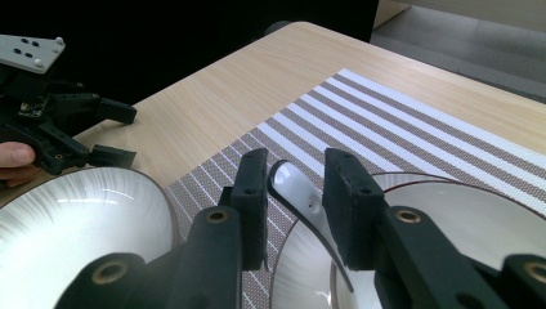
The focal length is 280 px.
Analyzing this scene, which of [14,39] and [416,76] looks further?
[416,76]

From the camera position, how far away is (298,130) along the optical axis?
0.998 ft

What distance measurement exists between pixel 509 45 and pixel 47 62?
1922mm

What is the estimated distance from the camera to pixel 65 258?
23.0 cm

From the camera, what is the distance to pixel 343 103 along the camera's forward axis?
32.4 centimetres

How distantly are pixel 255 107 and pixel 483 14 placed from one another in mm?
1362

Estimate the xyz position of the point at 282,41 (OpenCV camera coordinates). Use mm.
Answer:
(16, -177, 441)

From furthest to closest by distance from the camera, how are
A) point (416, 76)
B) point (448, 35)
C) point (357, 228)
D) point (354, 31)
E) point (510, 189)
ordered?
1. point (448, 35)
2. point (354, 31)
3. point (416, 76)
4. point (510, 189)
5. point (357, 228)

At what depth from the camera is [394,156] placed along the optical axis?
264mm

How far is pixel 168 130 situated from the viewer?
0.336m

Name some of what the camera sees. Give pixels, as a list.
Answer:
- small glossy white bowl (292, 187)

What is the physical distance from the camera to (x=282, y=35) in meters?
0.457

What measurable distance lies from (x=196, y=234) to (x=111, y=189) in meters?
0.227

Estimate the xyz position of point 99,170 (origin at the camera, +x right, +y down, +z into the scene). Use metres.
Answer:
(-0.155, 0.015, 0.250)

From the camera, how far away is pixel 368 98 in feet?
1.060

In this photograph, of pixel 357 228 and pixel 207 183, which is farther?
pixel 207 183

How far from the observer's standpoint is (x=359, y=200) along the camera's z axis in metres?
0.074

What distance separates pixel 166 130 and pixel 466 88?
350 mm
